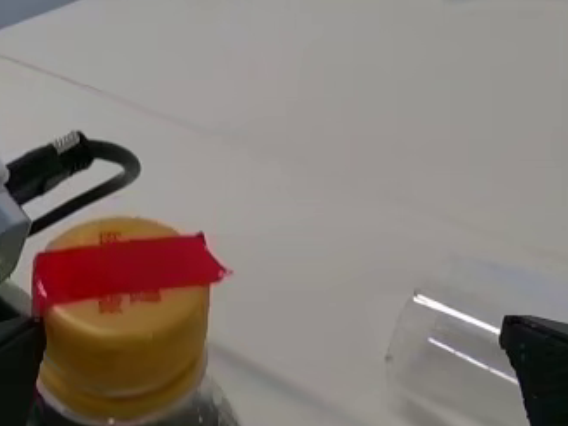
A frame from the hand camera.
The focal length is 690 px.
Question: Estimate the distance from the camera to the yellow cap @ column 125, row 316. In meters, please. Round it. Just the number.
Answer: 0.11

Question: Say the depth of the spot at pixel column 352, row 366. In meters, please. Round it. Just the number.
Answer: 0.30

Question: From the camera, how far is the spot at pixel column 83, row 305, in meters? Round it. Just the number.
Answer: 0.11

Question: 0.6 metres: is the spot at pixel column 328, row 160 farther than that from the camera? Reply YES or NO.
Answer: NO

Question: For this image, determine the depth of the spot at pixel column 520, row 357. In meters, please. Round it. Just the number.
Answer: 0.10

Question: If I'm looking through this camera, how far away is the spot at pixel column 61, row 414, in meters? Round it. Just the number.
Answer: 0.12

